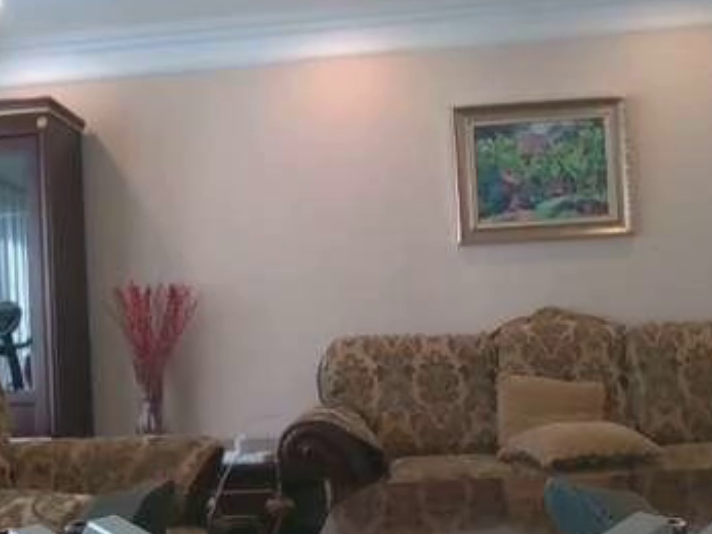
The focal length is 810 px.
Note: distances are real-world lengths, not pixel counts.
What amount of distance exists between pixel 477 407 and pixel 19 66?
8.974 feet

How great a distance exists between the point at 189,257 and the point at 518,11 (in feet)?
6.292

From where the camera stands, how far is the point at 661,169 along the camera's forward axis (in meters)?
3.766

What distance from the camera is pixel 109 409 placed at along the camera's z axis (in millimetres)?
3741

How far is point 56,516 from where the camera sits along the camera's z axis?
1.373m

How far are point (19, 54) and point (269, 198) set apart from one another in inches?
57.19

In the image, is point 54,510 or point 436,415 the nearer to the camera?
point 54,510

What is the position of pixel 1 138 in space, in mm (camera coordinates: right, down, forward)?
(-1549, -558, 3478)

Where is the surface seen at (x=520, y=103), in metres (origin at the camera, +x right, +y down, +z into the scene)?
(0.748, -0.743, 3.787)

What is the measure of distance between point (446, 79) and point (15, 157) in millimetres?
1981

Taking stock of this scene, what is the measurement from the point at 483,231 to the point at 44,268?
6.455ft

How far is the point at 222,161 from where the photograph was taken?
385.9 centimetres

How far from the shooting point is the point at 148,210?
3846 millimetres

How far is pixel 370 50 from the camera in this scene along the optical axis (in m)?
3.888

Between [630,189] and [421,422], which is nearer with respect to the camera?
[421,422]

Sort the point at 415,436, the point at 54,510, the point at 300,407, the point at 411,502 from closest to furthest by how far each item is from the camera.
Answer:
the point at 54,510 → the point at 411,502 → the point at 415,436 → the point at 300,407

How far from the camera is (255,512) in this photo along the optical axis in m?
2.839

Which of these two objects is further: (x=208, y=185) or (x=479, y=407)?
(x=208, y=185)

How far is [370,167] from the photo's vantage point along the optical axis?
3.826 metres

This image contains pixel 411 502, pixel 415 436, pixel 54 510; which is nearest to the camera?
pixel 54 510

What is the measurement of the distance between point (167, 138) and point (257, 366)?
1.178 m

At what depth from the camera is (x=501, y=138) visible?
379.0cm

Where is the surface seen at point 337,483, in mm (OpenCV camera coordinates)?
(-65, 754, 2772)
